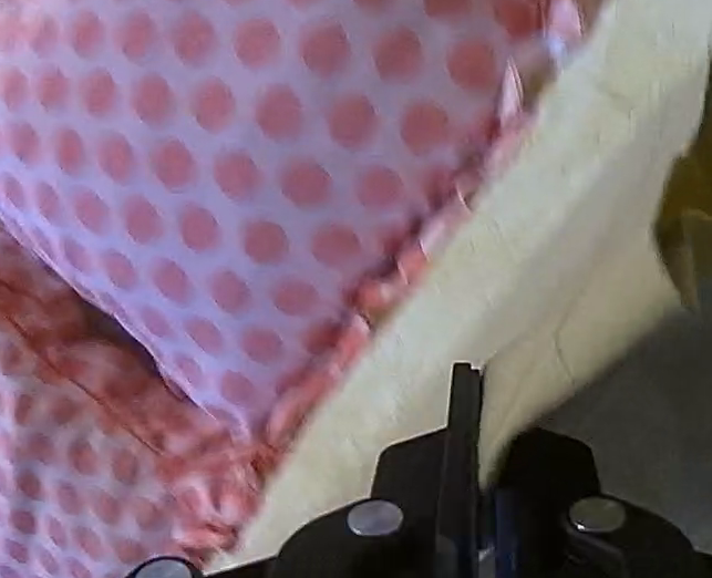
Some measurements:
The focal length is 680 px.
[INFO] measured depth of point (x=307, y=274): 16 in
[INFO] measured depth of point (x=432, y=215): 15 in
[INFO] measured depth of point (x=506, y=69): 14 in
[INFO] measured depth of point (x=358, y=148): 15 in
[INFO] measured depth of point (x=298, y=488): 15 in
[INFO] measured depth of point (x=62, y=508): 22 in
